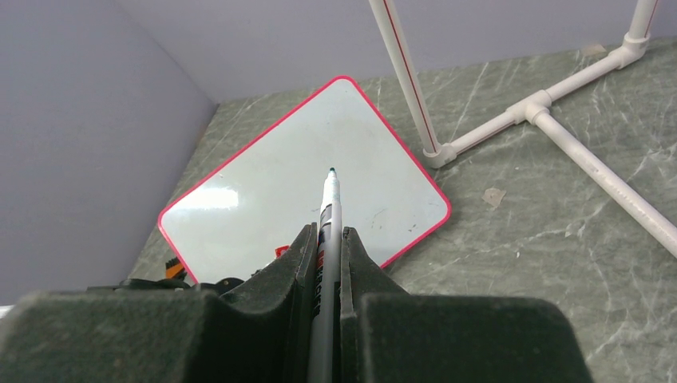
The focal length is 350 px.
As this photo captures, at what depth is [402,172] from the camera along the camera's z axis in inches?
22.13

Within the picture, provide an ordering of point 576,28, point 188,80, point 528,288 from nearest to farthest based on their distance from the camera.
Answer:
point 528,288
point 576,28
point 188,80

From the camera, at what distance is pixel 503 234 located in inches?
20.95

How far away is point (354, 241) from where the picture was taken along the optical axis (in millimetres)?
123

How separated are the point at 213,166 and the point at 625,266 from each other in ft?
2.876

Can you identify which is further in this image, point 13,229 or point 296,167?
point 13,229

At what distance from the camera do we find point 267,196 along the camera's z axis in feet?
1.896

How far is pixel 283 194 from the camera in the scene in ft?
1.880

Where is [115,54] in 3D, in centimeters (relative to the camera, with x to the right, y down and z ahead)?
(-56.1, -33.1, 83.7)

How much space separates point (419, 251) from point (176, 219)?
1.360 ft

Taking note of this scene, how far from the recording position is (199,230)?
1.918ft

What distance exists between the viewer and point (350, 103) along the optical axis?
1.907 ft

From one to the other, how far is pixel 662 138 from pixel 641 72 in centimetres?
14.0

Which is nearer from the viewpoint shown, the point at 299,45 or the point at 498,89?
the point at 498,89

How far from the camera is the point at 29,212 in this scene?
69.2 centimetres

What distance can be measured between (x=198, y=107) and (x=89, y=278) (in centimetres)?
54.7

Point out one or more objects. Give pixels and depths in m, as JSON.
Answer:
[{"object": "board", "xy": [264, 192], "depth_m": 0.580}, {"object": "small scrap", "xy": [493, 197], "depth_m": 0.569}, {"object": "grey marker", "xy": [329, 200], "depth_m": 0.160}]

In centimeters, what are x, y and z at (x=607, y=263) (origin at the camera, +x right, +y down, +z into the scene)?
(35.3, 9.9, 45.9)
